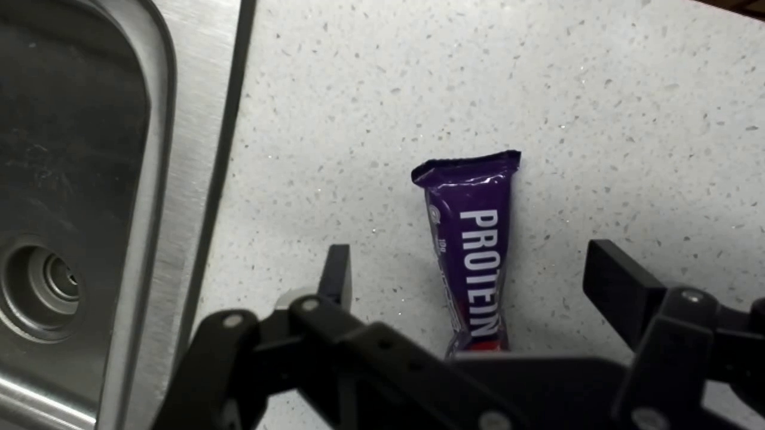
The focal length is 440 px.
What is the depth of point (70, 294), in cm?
44.8
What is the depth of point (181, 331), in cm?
25.6
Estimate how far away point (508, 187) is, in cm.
19.8
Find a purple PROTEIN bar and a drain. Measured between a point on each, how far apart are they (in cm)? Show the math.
Purple PROTEIN bar: pixel (466, 184), depth ≈ 19.5 cm
Drain: pixel (38, 279), depth ≈ 45.8 cm
Gap in the image plane ≈ 41.0 cm
Depth gap = 45.8 - 19.5 = 26.3 cm
Total distance = √(gap in the image plane² + depth gap²) = √(41.0² + 26.3²) = 48.7 cm
